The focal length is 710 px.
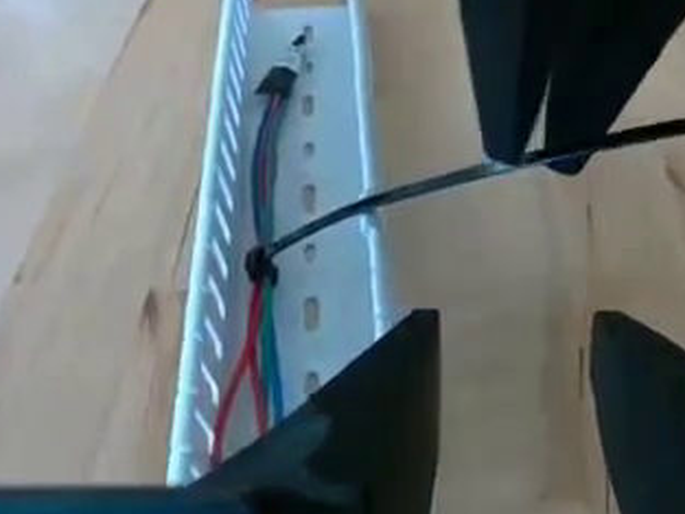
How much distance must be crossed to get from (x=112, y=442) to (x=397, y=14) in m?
0.22

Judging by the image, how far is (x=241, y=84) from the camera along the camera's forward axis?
11.70 inches

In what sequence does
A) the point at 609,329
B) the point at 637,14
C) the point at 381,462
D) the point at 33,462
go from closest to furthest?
the point at 381,462
the point at 609,329
the point at 637,14
the point at 33,462

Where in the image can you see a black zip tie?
(399, 197)

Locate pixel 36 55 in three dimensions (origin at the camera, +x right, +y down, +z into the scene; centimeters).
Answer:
(-13.3, -8.9, 32.9)

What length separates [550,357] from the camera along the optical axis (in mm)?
216

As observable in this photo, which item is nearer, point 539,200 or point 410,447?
point 410,447

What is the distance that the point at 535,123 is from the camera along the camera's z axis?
15.8cm

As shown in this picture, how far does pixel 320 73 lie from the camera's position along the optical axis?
12.09 inches

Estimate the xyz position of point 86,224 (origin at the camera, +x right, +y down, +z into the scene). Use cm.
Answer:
(-8.9, -1.2, 26.7)

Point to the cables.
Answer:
[265, 165]

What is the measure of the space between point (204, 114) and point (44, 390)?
0.12 metres

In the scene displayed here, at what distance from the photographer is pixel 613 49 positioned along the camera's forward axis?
156 millimetres

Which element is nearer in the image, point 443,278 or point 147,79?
point 443,278

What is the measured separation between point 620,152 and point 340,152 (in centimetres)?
11.0

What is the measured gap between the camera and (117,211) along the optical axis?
270 mm

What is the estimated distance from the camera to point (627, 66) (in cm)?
15.7

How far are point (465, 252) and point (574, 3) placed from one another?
0.11 m

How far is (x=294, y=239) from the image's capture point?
0.826 ft
